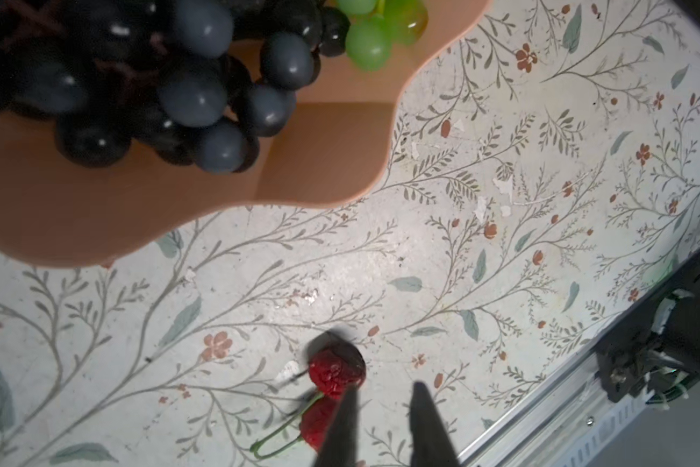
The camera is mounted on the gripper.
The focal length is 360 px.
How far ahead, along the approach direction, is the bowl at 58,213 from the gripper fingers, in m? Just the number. 0.036
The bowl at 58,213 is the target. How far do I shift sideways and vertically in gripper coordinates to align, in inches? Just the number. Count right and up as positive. [-3.8, 1.3]
